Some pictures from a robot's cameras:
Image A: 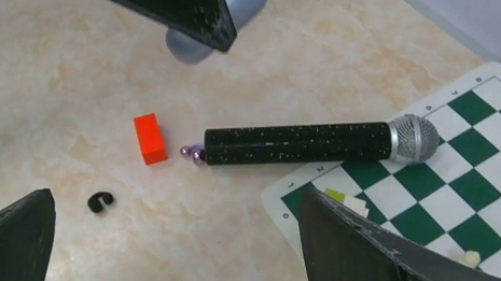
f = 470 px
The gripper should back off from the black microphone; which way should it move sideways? left
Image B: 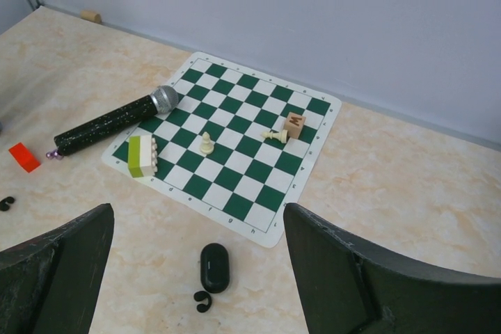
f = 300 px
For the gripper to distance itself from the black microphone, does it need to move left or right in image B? right
